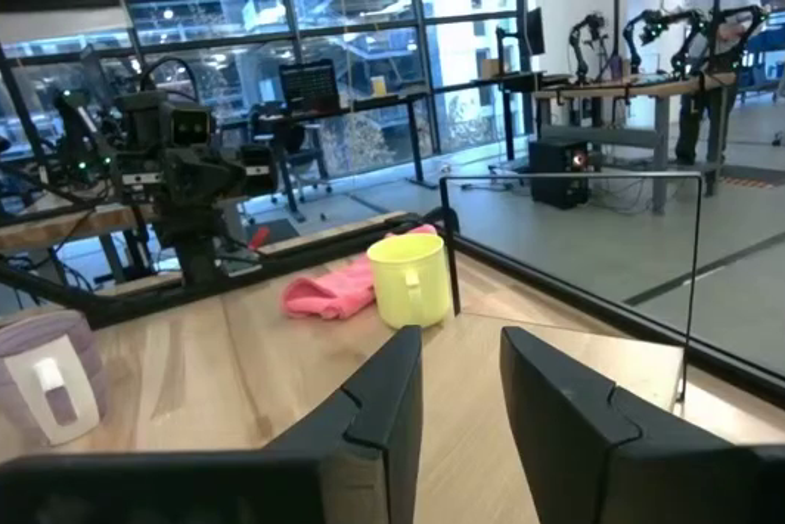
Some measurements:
Query: How far are the pincers' tips from the handle at (x=47, y=369)? Answer in inches.
Result: 17.4 inches
Query: How far off is the yellow mug at (x=415, y=279) from the hand's fingertips? Answer in inches.
Result: 15.3 inches
